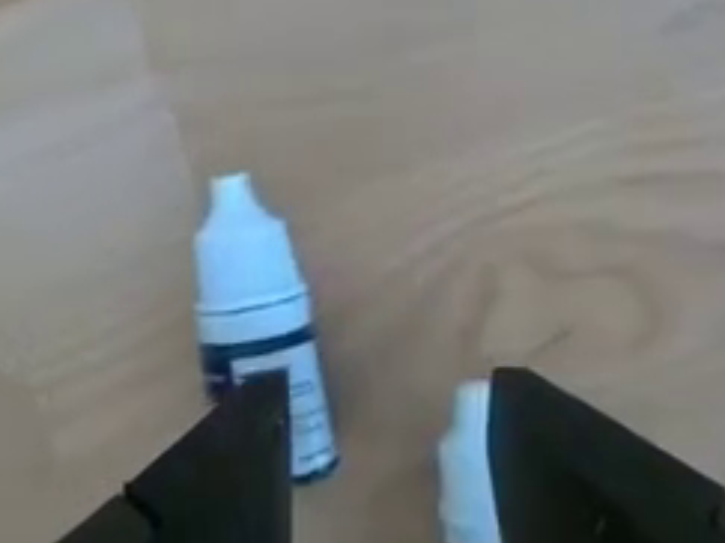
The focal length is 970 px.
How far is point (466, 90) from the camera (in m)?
0.160
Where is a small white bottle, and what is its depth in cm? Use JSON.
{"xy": [258, 302], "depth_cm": 15.4}
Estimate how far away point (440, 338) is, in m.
0.166
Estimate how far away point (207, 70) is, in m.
0.162
